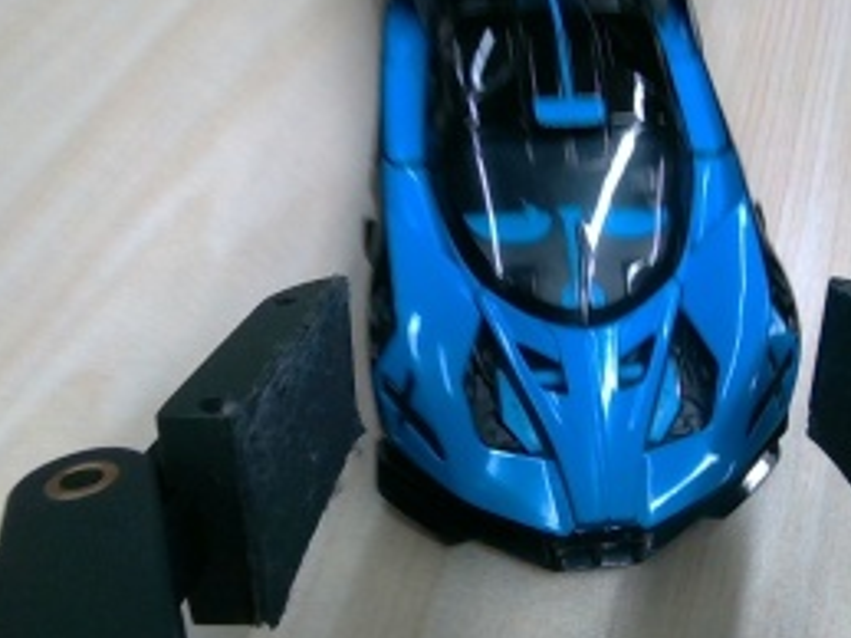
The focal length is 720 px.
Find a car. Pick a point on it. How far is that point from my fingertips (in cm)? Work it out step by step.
Where the fingertips would meet: pixel (583, 324), depth ≈ 11.4 cm
Car: pixel (583, 314), depth ≈ 10.9 cm
Ahead = object depth - fingertip depth = 10.9 - 11.4 = -0.5 cm
Right of the fingertips ≈ 0.0 cm
Down from the fingertips ≈ -0.2 cm
Total distance = √(ahead² + right² + down²) = √((-0.5)² + 0.0² + (-0.2)²) = 0.5 cm
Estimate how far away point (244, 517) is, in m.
0.064
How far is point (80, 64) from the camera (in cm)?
15.7
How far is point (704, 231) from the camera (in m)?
0.116
